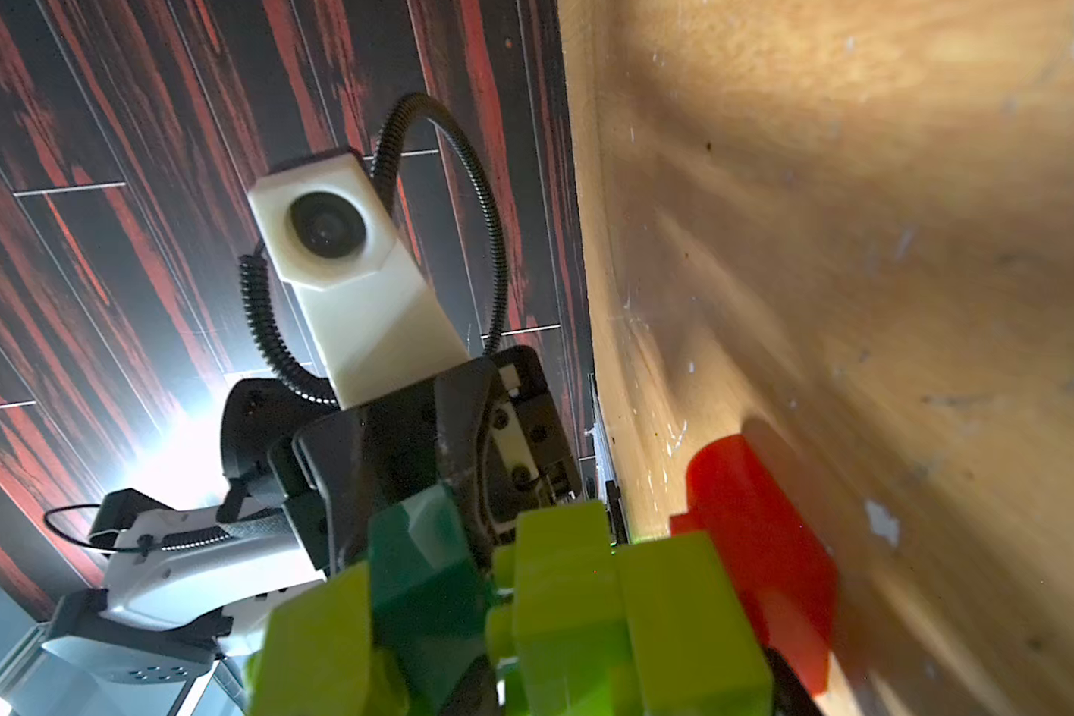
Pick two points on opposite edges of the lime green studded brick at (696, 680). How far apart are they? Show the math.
Real size ≈ 1.9 cm
Endpoints: (640, 688), (768, 670)
Size in the image = √((768 − 640)² + (688 − 670)²) = 129 px
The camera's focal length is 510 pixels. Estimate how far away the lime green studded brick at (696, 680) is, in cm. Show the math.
Distance = focal length × real size / size in the image = 510 × 1.9 / 129 = 7.5 cm
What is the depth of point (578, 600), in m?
0.087
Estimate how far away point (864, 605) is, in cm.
8.0
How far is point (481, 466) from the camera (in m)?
0.138
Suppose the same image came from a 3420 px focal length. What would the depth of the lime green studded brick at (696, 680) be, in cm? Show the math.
Distance = focal length × real size / size in the image = 3420 × 1.9 / 129 = 50.4 cm
